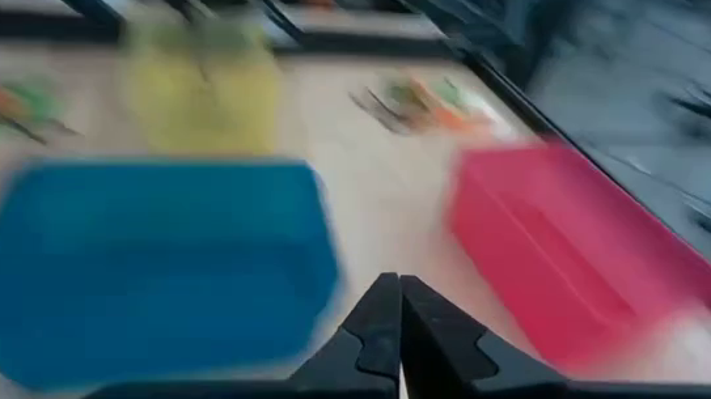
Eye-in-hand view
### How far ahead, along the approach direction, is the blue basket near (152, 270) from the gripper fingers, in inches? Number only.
6.6

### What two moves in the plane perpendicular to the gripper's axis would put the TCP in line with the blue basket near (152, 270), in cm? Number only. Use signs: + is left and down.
[+15.5, +8.1]

